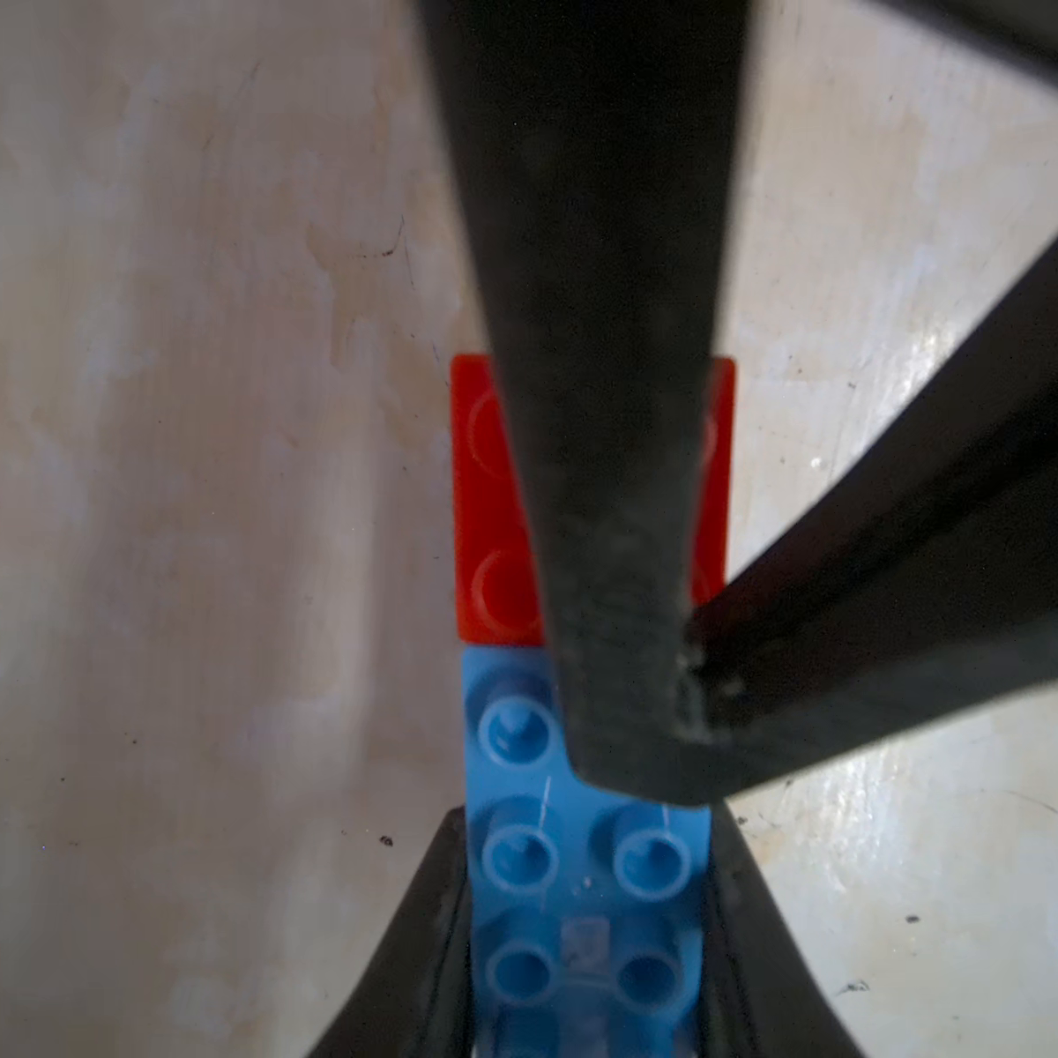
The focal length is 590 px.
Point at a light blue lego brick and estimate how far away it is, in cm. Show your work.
Location: (587, 865)
Endpoints: (468, 855), (707, 849)
Span in the image = √((707 − 468)² + (855 − 849)²) = 239 px
True span ≈ 2.9 cm
Distance from the camera = focal length × true span / span in the image = 590 × 2.9 / 239 = 7.2 cm
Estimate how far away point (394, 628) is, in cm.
13.3
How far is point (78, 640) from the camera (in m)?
0.137
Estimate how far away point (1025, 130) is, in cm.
12.2
